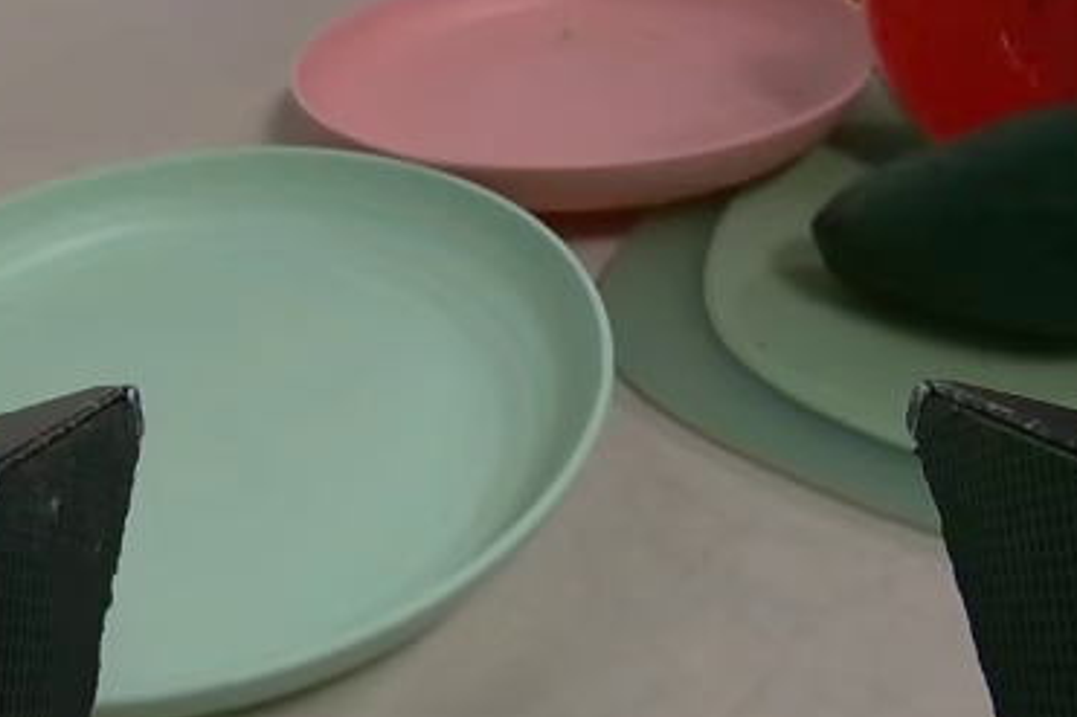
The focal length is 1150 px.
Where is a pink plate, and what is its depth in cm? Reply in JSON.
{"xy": [582, 85], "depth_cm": 38.4}
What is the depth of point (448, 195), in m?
0.308
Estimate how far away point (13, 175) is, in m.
0.367
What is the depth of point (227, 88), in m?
0.414
